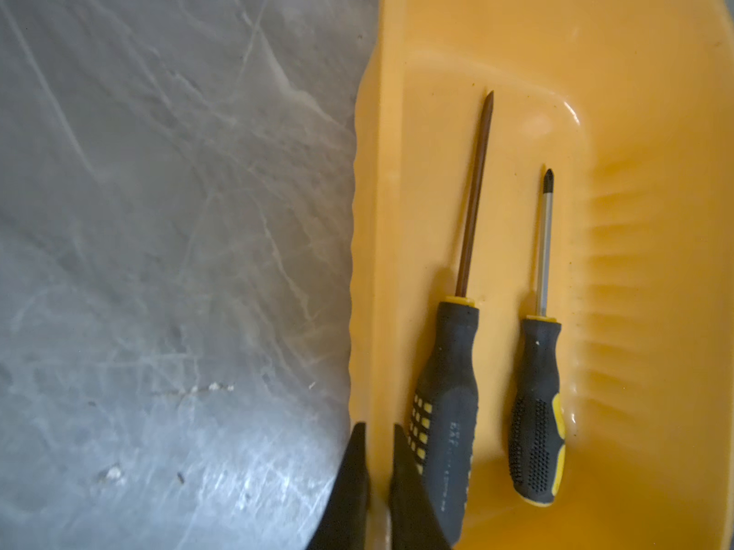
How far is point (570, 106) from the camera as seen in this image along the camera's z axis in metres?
0.173

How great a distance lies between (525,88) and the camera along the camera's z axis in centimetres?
16.4

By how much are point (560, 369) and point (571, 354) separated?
0.011 metres

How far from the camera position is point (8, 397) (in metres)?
0.106

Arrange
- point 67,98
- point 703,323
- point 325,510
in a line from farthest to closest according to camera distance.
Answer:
point 703,323
point 67,98
point 325,510

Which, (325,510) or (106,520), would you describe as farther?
(106,520)

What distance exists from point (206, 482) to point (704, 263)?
0.777ft

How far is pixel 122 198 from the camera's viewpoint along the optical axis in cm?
11.3

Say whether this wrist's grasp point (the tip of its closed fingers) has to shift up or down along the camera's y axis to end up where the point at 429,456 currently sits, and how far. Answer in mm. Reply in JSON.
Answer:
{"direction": "down", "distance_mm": 24}

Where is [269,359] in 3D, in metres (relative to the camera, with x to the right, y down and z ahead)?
(-0.041, 0.033, 0.132)

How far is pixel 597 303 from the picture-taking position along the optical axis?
0.576 feet

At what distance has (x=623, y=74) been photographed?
0.500 ft

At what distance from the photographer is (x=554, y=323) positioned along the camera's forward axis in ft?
0.532

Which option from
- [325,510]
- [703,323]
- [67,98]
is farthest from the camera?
[703,323]

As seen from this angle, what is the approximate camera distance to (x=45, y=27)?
0.103 meters

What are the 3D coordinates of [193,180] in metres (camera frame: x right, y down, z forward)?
(-0.067, -0.035, 0.120)

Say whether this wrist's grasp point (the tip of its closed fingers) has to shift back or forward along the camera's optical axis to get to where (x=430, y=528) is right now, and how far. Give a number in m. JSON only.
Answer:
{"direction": "back", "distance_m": 0.037}

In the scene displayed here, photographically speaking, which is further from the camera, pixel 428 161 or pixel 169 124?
pixel 428 161

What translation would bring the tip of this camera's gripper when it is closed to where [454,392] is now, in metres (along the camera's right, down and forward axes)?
(0.036, -0.001, 0.037)

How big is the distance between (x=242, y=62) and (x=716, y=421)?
0.251 metres

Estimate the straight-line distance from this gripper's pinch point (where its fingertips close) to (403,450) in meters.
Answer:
0.018

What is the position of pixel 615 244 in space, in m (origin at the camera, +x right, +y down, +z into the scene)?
(0.139, -0.016, 0.169)

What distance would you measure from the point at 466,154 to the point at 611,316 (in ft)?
0.388

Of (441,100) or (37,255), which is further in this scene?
(441,100)

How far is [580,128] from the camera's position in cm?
17.6

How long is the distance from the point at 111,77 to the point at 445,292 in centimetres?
15.7

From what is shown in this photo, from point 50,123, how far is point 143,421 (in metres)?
0.103
